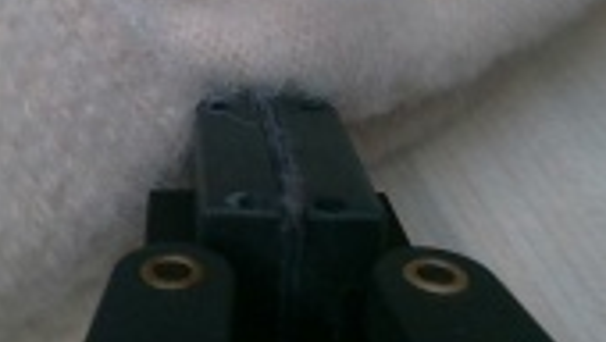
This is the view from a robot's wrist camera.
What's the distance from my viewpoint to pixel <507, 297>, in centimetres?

about 7.0 centimetres

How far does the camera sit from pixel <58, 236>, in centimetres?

about 9.0 centimetres

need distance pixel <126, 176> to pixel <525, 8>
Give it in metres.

about 0.071 metres

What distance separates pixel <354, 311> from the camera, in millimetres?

about 77 millimetres

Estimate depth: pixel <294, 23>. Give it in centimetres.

about 9.5 centimetres

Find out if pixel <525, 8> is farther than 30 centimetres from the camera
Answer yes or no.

no

